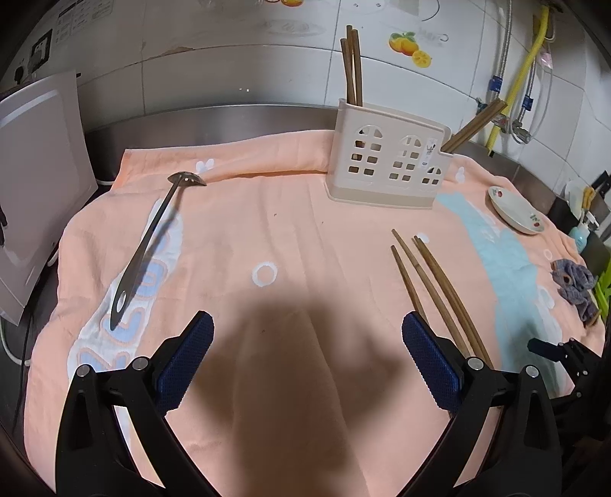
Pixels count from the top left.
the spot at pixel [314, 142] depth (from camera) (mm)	363
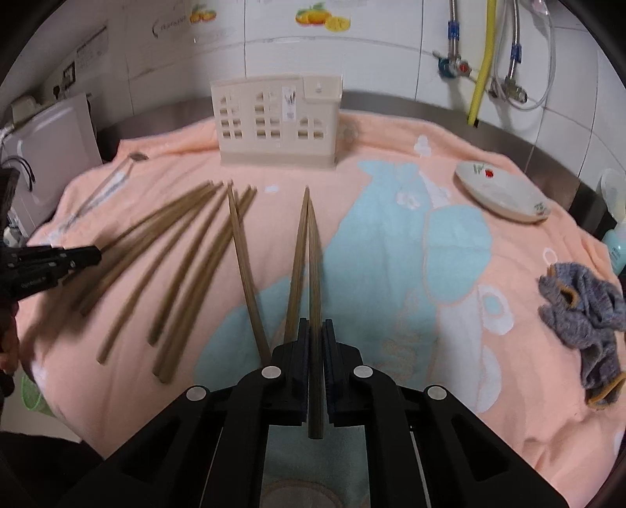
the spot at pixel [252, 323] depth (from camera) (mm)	155
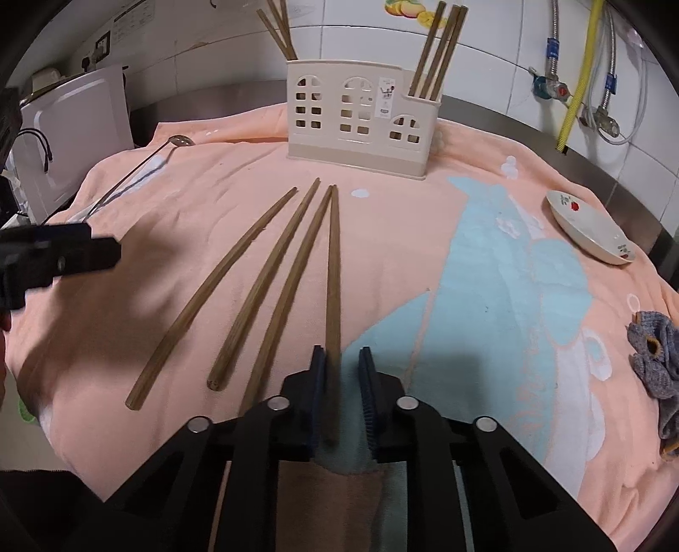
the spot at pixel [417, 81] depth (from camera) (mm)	209
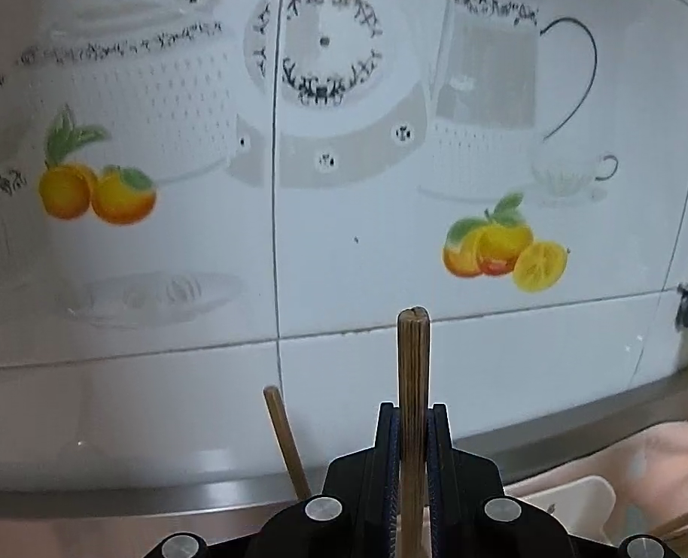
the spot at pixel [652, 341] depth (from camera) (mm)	368
